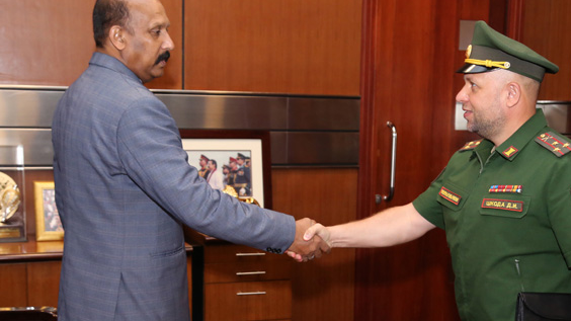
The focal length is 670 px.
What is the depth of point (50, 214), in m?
3.488
